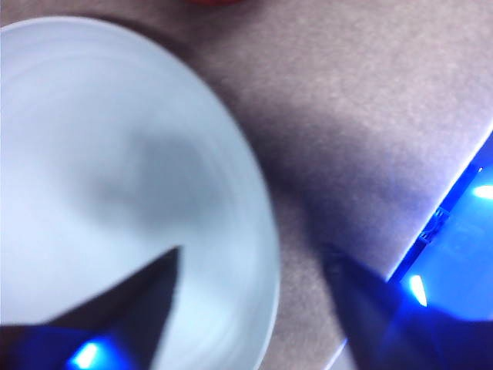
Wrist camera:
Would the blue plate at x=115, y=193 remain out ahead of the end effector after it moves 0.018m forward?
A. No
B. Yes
B
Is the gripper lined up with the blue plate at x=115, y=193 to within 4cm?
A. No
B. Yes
A
